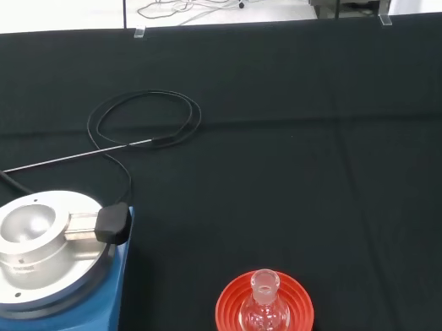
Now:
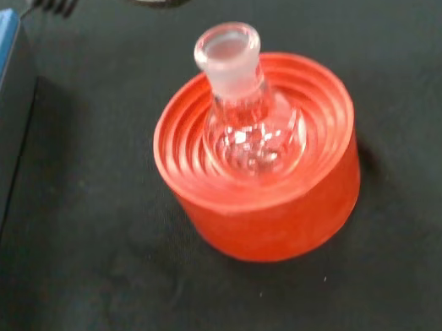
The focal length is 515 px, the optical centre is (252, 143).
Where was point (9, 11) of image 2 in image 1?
[132, 208]
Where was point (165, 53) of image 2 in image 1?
[209, 242]
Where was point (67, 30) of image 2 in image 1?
[148, 211]
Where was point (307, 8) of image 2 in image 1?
[293, 231]
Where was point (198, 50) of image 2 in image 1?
[251, 279]
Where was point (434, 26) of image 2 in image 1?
[359, 261]
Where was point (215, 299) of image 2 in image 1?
out of view
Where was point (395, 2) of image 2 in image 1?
[341, 240]
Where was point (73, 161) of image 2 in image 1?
[153, 304]
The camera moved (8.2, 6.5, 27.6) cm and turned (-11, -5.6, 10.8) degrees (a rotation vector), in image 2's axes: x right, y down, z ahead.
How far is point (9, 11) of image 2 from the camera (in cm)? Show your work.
Match in image 1: (132, 208)
Lens distortion: small
With the camera's turn undone = (132, 208) rotated by (11, 5.6, -10.8) degrees = (189, 125)
Shift in x = 189 - 9 = 180 px
Pixels from centre = 189 - 252 = -63 px
Depth = (focal length * move right - pixels from centre * move ahead) / shift = (515 * 8.2 - (-63) * 27.6) / 180 = (4223 - (-1738.8)) / 180 = 5961.8 / 180 = 33.1 cm
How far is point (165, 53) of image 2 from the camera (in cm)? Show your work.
Match in image 1: (209, 242)
Lens distortion: small
With the camera's turn undone = (209, 242) rotated by (11, 5.6, -10.8) degrees = (269, 144)
Shift in x = 269 - 165 = 104 px
Pixels from centre = 269 - 252 = 17 px
Depth = (focal length * move right - pixels from centre * move ahead) / shift = (515 * 8.2 - 17 * 27.6) / 104 = (4223 - 469.2) / 104 = 3753.8 / 104 = 36.1 cm
